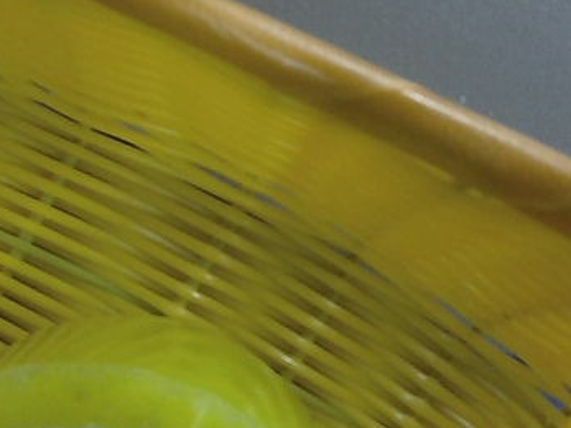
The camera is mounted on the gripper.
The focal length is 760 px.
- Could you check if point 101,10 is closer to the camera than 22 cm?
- yes
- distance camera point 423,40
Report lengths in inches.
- 7.8 in.
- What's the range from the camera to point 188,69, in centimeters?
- Roughly 14.4 cm from the viewpoint.
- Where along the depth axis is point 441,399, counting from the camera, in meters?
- Approximately 0.189 m.
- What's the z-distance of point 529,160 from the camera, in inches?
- Estimated at 5.1 in.
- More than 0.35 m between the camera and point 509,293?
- no
